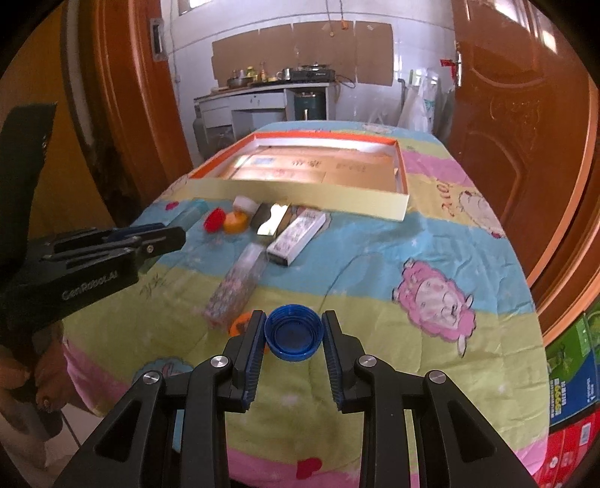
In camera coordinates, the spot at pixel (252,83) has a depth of 1435 mm.
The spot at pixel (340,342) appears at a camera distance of 87 mm.
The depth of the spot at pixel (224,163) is 379 mm.
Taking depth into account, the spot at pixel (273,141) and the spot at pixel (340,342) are 464 mm apart.
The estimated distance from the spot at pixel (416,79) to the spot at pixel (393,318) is 2289 mm.
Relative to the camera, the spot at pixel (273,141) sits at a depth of 451 mm.
